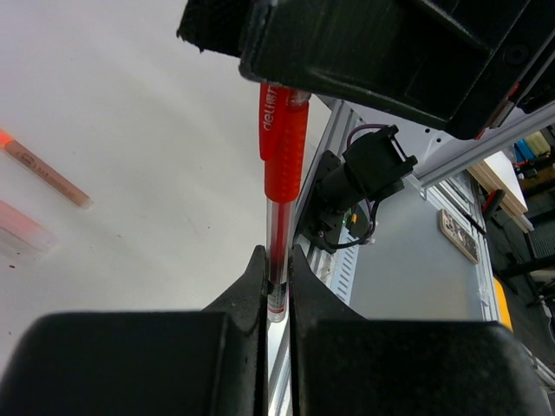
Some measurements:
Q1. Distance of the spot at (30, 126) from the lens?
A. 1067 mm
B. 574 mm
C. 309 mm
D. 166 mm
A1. C. 309 mm

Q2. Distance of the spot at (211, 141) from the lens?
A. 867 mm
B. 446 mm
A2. B. 446 mm

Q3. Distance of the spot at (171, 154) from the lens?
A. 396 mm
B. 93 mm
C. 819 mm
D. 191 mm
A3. A. 396 mm

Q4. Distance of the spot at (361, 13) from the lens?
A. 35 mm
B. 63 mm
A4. B. 63 mm

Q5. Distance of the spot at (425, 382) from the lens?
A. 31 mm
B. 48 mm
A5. A. 31 mm

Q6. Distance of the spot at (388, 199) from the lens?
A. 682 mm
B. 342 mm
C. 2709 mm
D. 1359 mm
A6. A. 682 mm

